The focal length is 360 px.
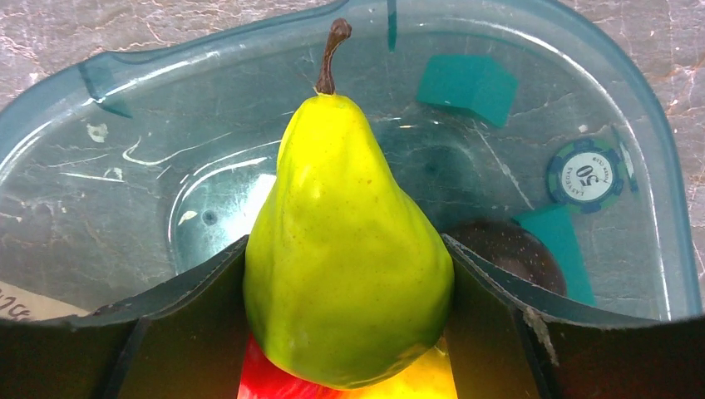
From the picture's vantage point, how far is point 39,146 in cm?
12.3

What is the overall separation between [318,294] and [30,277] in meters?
0.22

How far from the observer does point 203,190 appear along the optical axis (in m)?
0.20

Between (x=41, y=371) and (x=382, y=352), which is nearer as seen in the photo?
(x=41, y=371)

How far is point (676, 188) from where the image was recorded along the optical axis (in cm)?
18.8

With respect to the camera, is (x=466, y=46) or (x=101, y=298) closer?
(x=466, y=46)

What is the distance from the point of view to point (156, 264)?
211mm

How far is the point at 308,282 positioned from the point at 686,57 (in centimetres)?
21.9

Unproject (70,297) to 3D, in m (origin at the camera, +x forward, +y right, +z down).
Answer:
(0.217, -0.172, 0.059)

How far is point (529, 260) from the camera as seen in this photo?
0.460 feet

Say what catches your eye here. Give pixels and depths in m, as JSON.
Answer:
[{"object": "tray", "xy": [657, 150], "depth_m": 0.186}, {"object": "green pear", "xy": [333, 183], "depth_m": 0.095}, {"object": "dark plum", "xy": [515, 248], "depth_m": 0.143}, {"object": "poker chip", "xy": [586, 174], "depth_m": 0.188}]

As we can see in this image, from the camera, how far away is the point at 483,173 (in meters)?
0.19

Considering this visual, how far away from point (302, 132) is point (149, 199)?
15.0cm

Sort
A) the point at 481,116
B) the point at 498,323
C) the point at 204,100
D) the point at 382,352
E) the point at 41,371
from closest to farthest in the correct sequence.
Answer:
the point at 41,371
the point at 498,323
the point at 382,352
the point at 481,116
the point at 204,100

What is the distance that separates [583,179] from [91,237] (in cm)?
28.0

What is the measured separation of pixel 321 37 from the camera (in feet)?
0.62

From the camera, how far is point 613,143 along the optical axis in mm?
186

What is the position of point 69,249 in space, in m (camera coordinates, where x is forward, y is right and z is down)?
(0.213, -0.169, 0.029)
